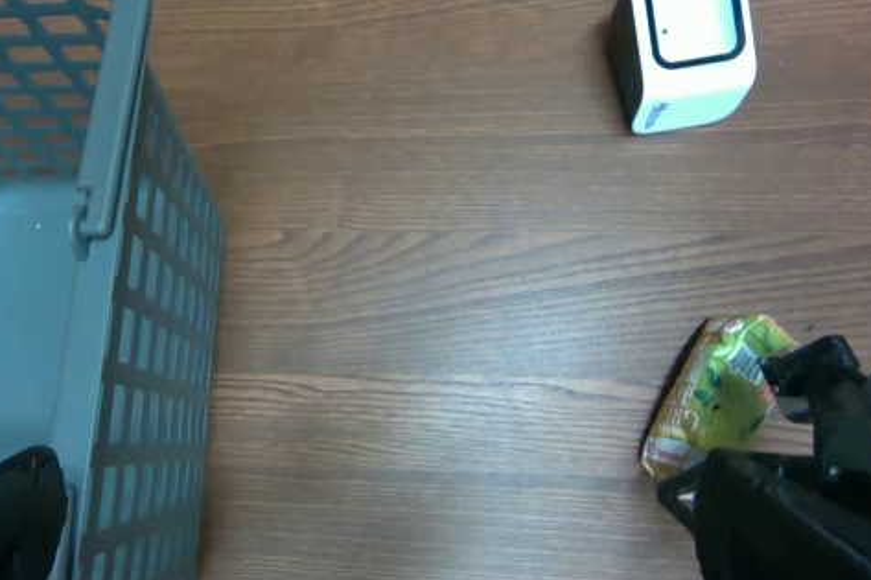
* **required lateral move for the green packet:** right
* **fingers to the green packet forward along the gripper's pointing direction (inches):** 10.5
